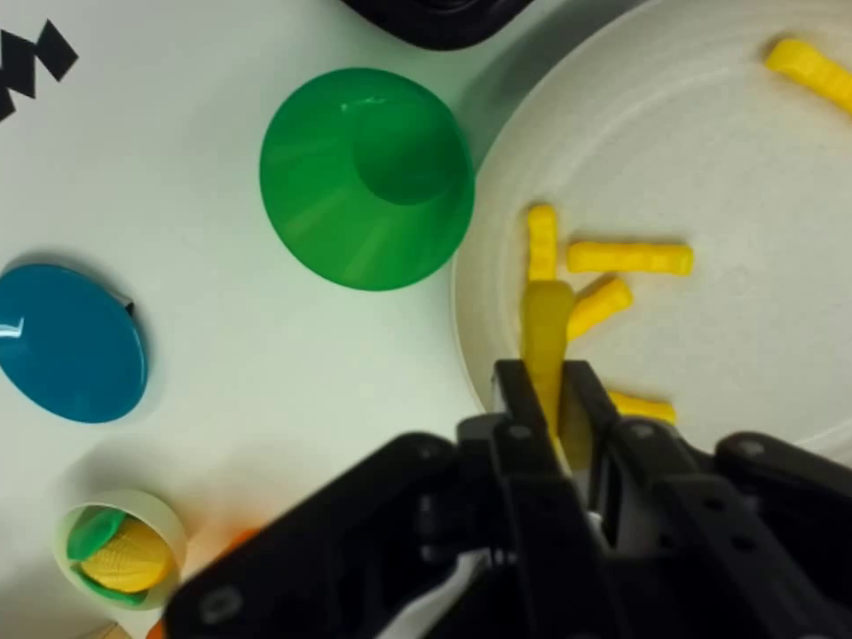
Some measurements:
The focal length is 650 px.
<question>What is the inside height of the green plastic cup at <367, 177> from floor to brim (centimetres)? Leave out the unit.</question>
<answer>7.1</answer>
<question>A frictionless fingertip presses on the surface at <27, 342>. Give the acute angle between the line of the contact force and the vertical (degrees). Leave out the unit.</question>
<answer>3</answer>
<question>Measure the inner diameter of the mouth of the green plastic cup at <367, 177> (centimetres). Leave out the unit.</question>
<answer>7.0</answer>
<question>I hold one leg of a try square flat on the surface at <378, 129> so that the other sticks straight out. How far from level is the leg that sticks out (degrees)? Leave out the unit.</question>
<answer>59</answer>
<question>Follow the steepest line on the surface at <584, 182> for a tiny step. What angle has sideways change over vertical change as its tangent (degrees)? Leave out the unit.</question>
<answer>85</answer>
